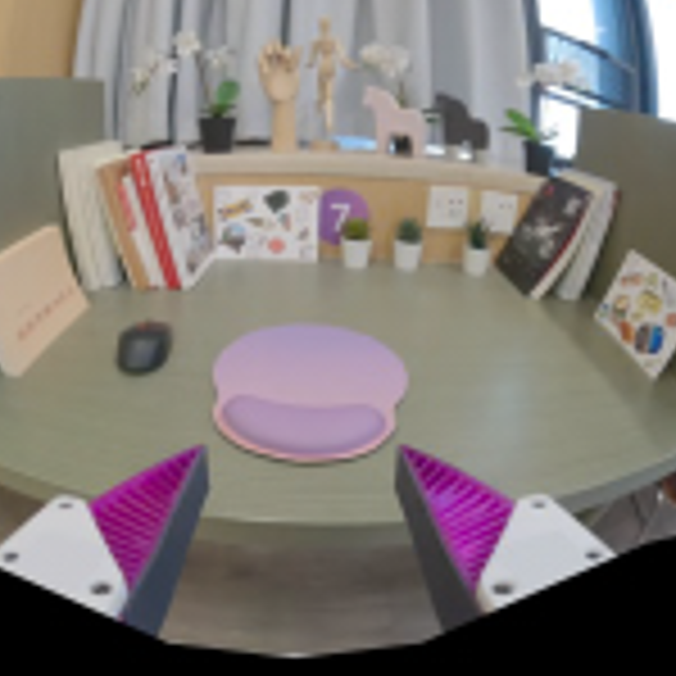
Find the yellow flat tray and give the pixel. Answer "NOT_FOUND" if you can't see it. NOT_FOUND
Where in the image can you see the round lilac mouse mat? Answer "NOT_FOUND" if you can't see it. (310,387)
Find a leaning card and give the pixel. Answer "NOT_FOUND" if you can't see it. (20,297)
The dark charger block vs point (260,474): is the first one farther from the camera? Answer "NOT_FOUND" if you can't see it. NOT_FOUND
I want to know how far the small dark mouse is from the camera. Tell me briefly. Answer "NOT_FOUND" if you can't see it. From the viewpoint of this photo, the small dark mouse is 17.4 in away.
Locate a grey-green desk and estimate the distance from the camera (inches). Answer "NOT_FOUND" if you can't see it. (469,374), 19.3 in
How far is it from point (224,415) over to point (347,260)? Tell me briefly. From point (224,415) to point (347,260) it is 18.5 in.
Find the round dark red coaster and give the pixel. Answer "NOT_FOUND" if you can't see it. NOT_FOUND
